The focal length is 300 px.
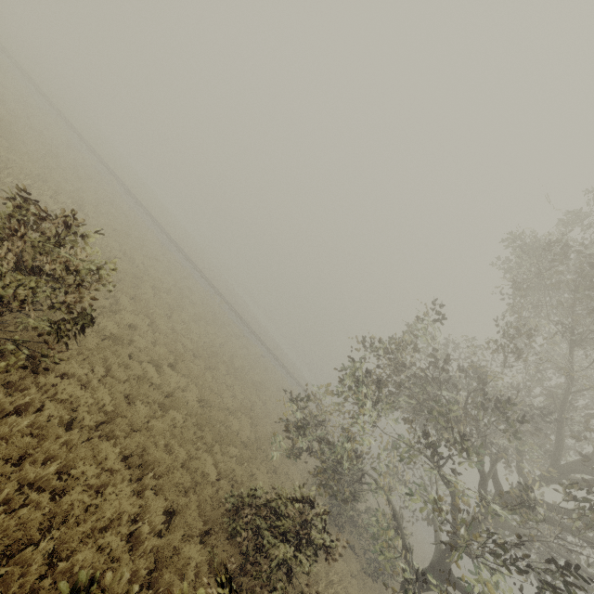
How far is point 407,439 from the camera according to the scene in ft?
29.5

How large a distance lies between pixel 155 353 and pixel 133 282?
4.65m

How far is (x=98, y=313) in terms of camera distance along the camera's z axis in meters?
10.5

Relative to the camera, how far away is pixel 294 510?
6.94 m

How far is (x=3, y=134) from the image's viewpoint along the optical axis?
13141 millimetres

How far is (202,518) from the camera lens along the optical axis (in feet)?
24.8

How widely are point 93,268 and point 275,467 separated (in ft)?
40.8

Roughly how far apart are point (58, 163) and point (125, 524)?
19.1 metres

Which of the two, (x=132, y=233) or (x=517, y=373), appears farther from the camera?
(x=132, y=233)

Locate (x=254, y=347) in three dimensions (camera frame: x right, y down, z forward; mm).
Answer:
(-4123, 4939, 29000)

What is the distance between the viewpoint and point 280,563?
6.52 meters

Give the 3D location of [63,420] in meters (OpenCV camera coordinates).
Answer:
(-4.85, 2.57, 6.17)

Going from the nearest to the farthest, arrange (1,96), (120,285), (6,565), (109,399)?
(6,565) → (109,399) → (120,285) → (1,96)

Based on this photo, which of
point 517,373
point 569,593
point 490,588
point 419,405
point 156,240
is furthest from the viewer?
point 156,240

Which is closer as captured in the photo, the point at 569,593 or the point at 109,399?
the point at 569,593

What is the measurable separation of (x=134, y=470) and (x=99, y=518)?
1439 millimetres

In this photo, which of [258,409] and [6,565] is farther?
[258,409]

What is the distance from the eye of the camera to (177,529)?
6551 millimetres

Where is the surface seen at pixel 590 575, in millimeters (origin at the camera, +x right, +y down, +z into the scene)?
(9157, 8694, 9258)

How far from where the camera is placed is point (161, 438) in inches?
316
